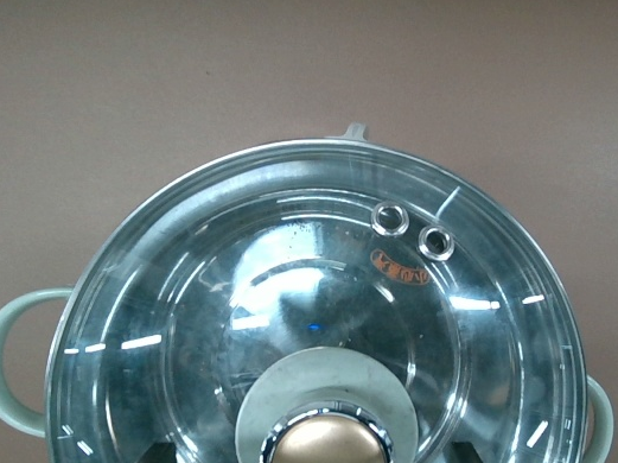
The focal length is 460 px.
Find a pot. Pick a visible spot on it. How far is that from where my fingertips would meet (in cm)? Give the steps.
Where the fingertips would meet: at (314, 452), depth: about 16.4 cm
Pot: at (319, 311), depth: about 20.8 cm
Forward = object depth - fingertip depth = 20.8 - 16.4 = 4.4 cm
Right of the fingertips: about 0.0 cm
Down from the fingertips: about -4.7 cm
Total distance = sqrt(forward^2 + right^2 + down^2) = sqrt(4.4^2 + 0.0^2 + (-4.7)^2) = 6.4 cm
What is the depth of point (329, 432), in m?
0.143
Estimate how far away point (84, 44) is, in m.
0.317
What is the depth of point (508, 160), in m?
0.349
